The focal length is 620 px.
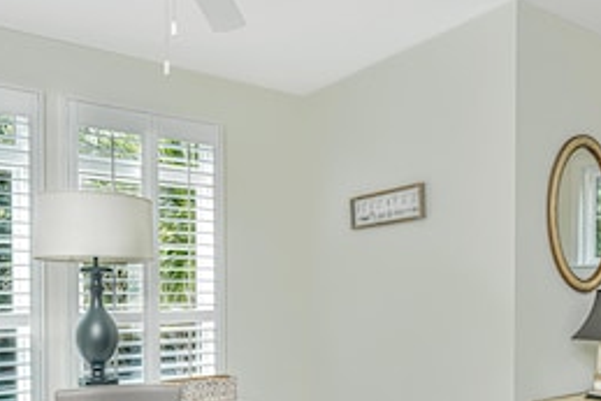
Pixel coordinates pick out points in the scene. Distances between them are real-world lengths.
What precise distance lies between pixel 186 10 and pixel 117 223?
117 centimetres

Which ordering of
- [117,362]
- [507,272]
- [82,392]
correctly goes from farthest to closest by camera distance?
[117,362]
[507,272]
[82,392]

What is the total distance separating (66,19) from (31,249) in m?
1.16

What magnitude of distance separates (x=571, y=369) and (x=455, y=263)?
818 mm

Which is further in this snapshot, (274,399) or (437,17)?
(274,399)

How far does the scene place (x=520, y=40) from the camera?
3010 mm

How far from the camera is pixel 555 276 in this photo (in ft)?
9.87

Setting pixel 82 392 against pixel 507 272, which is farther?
pixel 507 272

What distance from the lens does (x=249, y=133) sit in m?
4.22

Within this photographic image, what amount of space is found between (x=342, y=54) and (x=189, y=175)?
1.16m

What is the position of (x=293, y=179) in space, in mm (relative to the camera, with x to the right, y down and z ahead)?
(-34, -113, 4358)

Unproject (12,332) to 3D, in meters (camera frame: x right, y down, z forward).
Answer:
(-1.47, 0.70, 3.21)

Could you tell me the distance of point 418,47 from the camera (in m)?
3.59

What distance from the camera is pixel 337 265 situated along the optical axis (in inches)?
159

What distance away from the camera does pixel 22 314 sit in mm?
3243

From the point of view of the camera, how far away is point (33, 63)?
11.6 ft

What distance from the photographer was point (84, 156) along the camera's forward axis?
11.7 feet

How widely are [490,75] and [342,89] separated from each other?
4.11ft

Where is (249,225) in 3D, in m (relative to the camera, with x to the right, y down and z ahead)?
(-0.32, 0.19, 4.11)

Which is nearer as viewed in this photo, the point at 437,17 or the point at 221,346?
the point at 437,17

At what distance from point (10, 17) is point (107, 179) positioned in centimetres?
89

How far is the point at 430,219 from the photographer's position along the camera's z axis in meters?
3.37

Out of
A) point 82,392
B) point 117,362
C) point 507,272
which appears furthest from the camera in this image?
point 117,362
